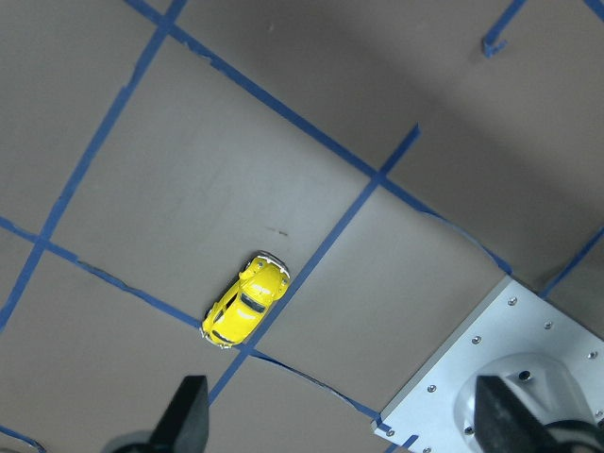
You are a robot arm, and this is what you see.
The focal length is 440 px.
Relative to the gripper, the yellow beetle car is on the left.
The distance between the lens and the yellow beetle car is 437 millimetres.
